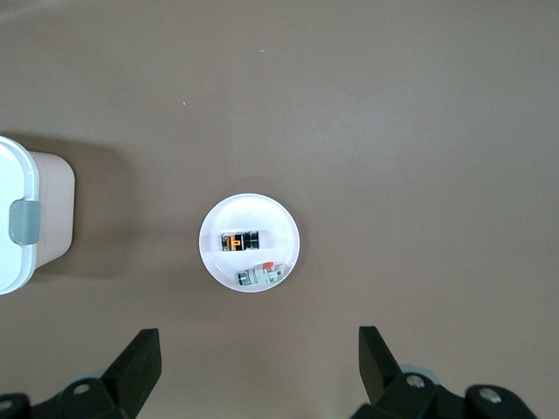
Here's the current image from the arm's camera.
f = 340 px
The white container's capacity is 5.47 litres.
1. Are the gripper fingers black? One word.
Yes
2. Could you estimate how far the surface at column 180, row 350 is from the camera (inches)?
26 in
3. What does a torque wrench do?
It tightens a bolt or nut to a chosen torque.
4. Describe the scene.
A round white plate holding two small cylindrical objects that look like batteries sits on a plain grey-brown surface. A white container with a pale lid and a grey-blue latch is partly visible at the left edge. Two black gripper fingers show at the bottom of the picture.
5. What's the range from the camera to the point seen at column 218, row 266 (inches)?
25 in
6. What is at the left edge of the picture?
A white container with a latched lid
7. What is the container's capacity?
The container's capacity is 5.47 litres.
